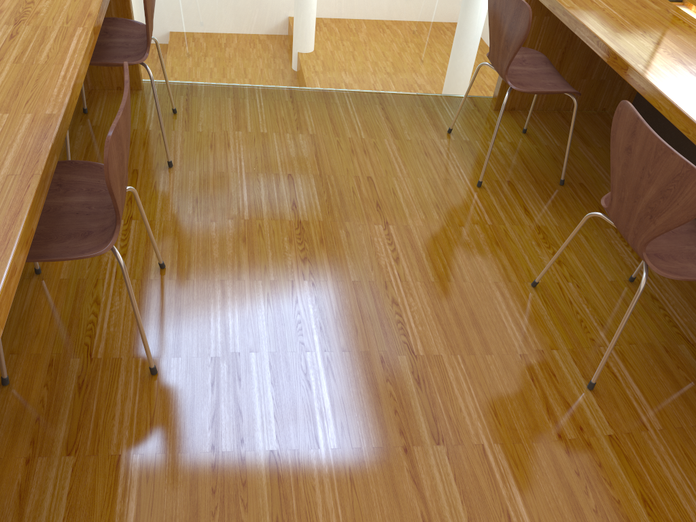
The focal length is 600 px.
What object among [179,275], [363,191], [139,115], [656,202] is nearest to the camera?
[656,202]

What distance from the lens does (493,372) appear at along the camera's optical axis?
1711mm

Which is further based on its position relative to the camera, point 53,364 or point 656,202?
point 53,364

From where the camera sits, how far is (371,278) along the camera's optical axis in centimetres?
195

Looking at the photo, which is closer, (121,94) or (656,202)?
(656,202)

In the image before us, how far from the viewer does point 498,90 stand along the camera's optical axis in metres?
2.84

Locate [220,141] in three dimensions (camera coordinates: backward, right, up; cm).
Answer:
(-246, -52, 49)

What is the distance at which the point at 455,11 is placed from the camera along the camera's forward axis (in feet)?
8.79

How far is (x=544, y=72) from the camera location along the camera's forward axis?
93.4 inches

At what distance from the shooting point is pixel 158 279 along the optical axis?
6.07 ft

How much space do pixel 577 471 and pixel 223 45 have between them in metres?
2.21

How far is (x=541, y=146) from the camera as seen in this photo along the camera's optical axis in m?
2.68

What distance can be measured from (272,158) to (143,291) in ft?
2.77

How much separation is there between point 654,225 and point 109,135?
1.24 metres

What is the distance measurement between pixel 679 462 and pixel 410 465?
0.70 meters

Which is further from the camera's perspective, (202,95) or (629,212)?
(202,95)

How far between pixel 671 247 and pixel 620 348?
37 cm

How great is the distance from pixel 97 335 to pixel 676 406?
5.33ft

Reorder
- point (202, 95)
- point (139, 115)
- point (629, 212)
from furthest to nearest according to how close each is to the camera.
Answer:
point (202, 95) → point (139, 115) → point (629, 212)

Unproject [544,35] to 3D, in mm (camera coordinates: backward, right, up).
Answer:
(-2677, 874, 1001)

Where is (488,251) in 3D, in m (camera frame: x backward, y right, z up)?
(-2.10, 0.49, 0.03)

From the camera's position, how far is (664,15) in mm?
2307

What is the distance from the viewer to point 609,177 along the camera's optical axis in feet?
8.35
